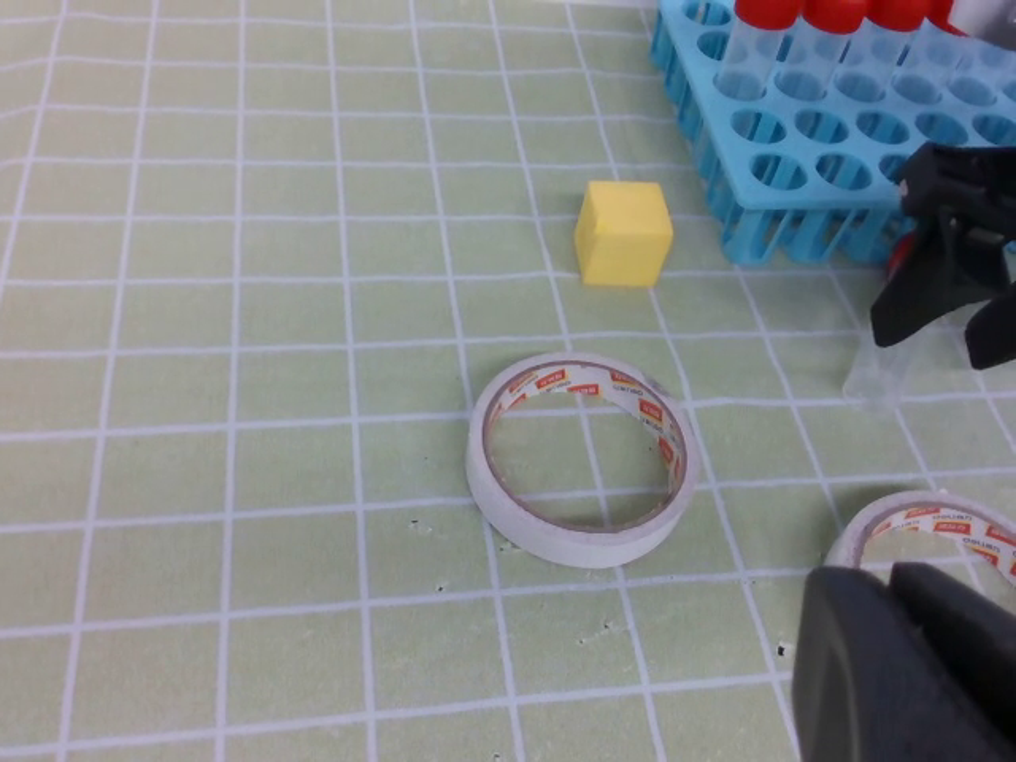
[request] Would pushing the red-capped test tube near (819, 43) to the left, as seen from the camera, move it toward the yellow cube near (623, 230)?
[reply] yes
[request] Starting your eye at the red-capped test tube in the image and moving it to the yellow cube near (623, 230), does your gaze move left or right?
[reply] left
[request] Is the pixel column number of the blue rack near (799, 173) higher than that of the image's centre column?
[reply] yes
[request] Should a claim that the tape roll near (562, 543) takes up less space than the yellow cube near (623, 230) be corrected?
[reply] yes
